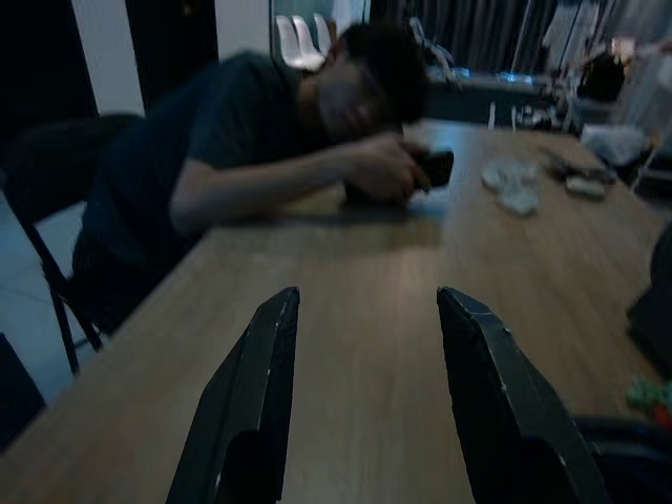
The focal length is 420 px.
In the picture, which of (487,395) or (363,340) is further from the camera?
(363,340)

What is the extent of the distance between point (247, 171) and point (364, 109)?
0.959ft

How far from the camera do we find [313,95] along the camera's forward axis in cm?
79.6

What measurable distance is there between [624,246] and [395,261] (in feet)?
1.195

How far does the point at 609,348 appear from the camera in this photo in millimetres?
428

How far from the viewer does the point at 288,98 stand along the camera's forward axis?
0.760 m

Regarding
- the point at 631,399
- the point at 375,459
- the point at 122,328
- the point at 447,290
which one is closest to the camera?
the point at 447,290

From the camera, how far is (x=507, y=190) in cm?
73.2

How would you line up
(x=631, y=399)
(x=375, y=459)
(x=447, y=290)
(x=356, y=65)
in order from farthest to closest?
(x=356, y=65) → (x=631, y=399) → (x=375, y=459) → (x=447, y=290)

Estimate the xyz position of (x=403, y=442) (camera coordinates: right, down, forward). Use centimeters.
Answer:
(5.3, 14.8, 32.4)

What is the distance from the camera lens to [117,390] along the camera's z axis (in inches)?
13.92

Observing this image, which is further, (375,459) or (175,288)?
(175,288)

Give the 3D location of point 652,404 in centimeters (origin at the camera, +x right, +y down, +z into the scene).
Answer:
(27.8, 13.3, 35.9)

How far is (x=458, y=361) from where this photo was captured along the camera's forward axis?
94 mm

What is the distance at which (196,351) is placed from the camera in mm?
397

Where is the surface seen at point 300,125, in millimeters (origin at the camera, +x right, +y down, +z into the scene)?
(-67, -247, 802)

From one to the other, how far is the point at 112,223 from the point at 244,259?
17.87 inches

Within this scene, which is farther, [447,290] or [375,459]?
[375,459]

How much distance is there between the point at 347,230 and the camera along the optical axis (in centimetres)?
61.0

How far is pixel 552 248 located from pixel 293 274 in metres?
0.380

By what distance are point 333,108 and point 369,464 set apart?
63.8cm

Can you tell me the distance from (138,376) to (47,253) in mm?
709

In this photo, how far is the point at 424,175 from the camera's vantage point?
2.137 feet
